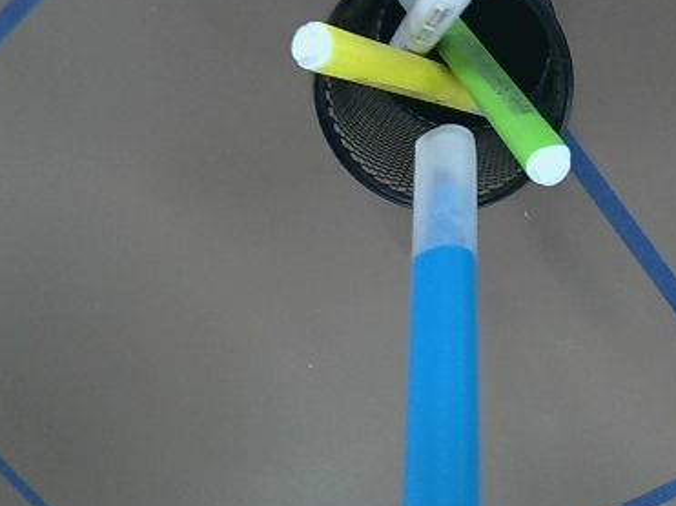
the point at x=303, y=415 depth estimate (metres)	0.475
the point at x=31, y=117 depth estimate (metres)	0.438
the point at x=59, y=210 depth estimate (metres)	0.457
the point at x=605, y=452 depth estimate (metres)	0.440
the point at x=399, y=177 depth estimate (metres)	0.321
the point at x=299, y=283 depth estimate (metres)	0.441
